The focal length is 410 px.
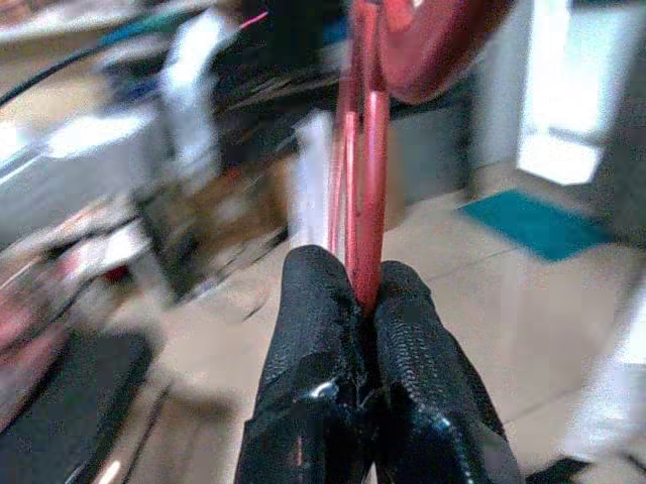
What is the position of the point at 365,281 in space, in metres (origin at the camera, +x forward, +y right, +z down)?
(0.074, 0.007, 0.008)

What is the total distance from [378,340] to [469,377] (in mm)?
20

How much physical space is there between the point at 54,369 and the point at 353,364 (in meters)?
1.075

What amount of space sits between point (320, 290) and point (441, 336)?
0.073 ft

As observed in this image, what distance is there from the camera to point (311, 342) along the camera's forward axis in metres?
0.064

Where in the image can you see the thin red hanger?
(364, 170)

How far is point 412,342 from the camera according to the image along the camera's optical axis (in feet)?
0.203

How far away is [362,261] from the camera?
0.074 meters

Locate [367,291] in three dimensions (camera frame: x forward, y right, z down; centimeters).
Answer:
(7.4, 0.8, 1.0)

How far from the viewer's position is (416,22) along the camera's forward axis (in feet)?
0.192

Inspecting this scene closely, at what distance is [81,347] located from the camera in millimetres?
925

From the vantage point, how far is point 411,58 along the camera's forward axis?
0.198 ft

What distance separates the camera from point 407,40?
0.200 feet

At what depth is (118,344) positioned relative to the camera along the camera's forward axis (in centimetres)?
91.4
